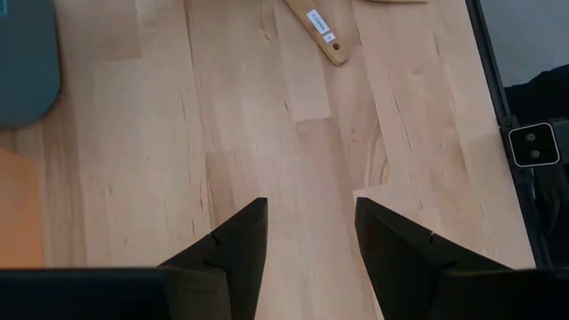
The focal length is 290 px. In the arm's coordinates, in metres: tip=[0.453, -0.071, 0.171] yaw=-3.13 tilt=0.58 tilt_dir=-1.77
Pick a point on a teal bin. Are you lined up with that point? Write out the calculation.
Teal bin: at (28, 39)
Where the gripper would land: (274, 220)
Error right in the picture ≈ -0.189 m
Error up in the picture ≈ 0.131 m
Picture right, in the arm's axes = (cos(yaw), sin(yaw)) = (cos(-3.13), sin(-3.13)) = (-1.000, -0.012)
Picture up, in the arm's axes = (-sin(yaw), cos(yaw)) = (0.012, -1.000)
Move = error right × picture right + error up × picture up = -0.189 × (-1.000, -0.012) + 0.131 × (0.012, -1.000) = (0.191, -0.129) m
Target = tip + move = (0.453, -0.071) + (0.191, -0.129) = (0.644, -0.200) m
Length of the move = √(0.191² + (-0.129)²) = 0.230 m
Lined up (within 0.02 m)? 0.230 ≥ 0.02, so no
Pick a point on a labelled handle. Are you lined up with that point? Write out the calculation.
Labelled handle: at (334, 52)
Where the gripper would land: (274, 220)
Error right in the picture ≈ 0.062 m
Error up in the picture ≈ 0.174 m
Picture right, in the arm's axes = (cos(yaw), sin(yaw)) = (cos(-3.13), sin(-3.13)) = (-1.000, -0.012)
Picture up, in the arm's axes = (-sin(yaw), cos(yaw)) = (0.012, -1.000)
Move = error right × picture right + error up × picture up = 0.062 × (-1.000, -0.012) + 0.174 × (0.012, -1.000) = (-0.060, -0.175) m
Target = tip + move = (0.453, -0.071) + (-0.060, -0.175) = (0.393, -0.246) m
Length of the move = √((-0.060)² + (-0.175)²) = 0.185 m
Lined up (within 0.02 m)? 0.185 ≥ 0.02, so no
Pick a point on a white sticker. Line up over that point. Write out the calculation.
White sticker: at (313, 14)
Where the gripper would land: (274, 220)
Error right in the picture ≈ 0.038 m
Error up in the picture ≈ 0.214 m
Picture right, in the arm's axes = (cos(yaw), sin(yaw)) = (cos(-3.13), sin(-3.13)) = (-1.000, -0.012)
Picture up, in the arm's axes = (-sin(yaw), cos(yaw)) = (0.012, -1.000)
Move = error right × picture right + error up × picture up = 0.038 × (-1.000, -0.012) + 0.214 × (0.012, -1.000) = (-0.035, -0.214) m
Target = tip + move = (0.453, -0.071) + (-0.035, -0.214) = (0.418, -0.285) m
Length of the move = √((-0.035)² + (-0.214)²) = 0.217 m
Lined up to begin with (within 0.02 m)? 0.217 ≥ 0.02, so no
